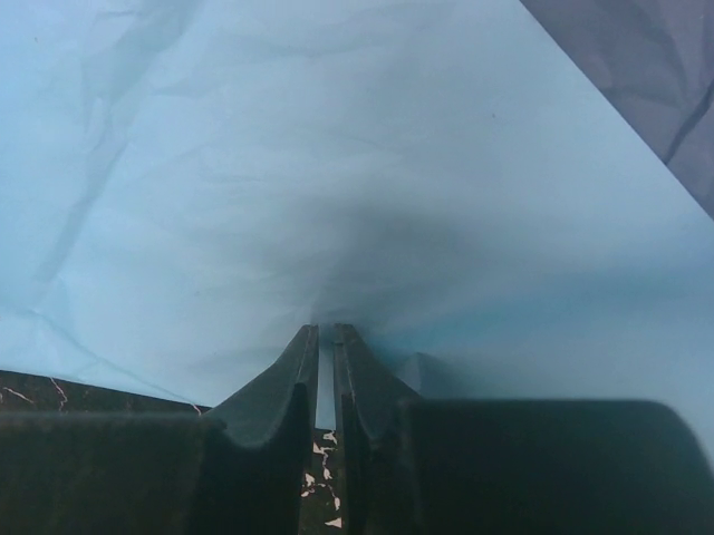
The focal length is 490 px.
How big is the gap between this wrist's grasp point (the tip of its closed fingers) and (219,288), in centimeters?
3.2

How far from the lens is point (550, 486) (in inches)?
1.22

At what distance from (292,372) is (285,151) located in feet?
0.204

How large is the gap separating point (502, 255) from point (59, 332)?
0.163 meters

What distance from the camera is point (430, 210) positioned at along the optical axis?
0.128 metres

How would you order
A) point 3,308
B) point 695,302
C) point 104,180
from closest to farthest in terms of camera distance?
point 695,302 → point 104,180 → point 3,308

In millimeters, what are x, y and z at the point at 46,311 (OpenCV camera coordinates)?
(-118, 17, 176)

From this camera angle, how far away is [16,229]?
0.161m

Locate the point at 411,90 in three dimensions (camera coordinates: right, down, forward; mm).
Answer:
(13, -43, 118)

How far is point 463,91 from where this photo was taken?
115mm

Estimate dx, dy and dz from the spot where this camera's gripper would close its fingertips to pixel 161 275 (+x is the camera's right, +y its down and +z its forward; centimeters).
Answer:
(-4.9, -1.6, 0.8)

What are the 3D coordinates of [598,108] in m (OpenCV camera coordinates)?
(0.054, -0.035, 0.110)

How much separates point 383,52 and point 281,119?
31mm

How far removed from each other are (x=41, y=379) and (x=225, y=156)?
145mm

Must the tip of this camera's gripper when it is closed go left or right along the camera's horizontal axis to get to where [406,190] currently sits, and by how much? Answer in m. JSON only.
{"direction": "right", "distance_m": 0.028}

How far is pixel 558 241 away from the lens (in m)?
0.123

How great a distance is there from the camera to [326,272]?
0.469ft

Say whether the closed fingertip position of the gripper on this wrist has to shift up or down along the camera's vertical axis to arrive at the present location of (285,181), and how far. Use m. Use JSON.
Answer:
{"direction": "up", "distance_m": 0.043}

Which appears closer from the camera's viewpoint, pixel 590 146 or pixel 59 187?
pixel 590 146

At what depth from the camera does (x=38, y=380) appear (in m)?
0.203

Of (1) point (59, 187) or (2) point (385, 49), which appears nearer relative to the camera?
(2) point (385, 49)

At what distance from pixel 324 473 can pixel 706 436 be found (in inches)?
4.09

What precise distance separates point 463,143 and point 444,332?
0.178ft

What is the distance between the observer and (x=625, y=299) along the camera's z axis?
12.5cm

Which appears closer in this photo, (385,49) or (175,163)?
(385,49)

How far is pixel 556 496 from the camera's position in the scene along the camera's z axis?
0.030 meters

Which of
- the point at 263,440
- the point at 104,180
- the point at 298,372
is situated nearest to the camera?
the point at 263,440
